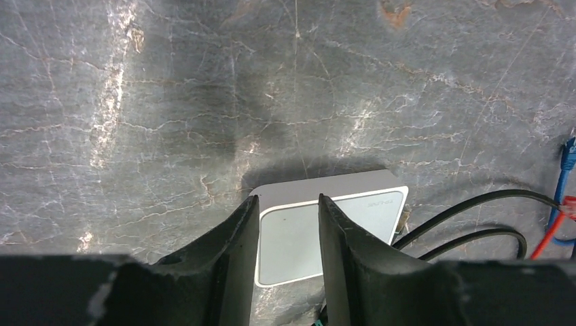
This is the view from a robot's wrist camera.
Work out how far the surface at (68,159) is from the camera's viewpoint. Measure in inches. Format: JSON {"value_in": 5}
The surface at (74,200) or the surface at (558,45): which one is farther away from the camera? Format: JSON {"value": "surface at (558,45)"}
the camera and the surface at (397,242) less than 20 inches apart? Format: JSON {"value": true}
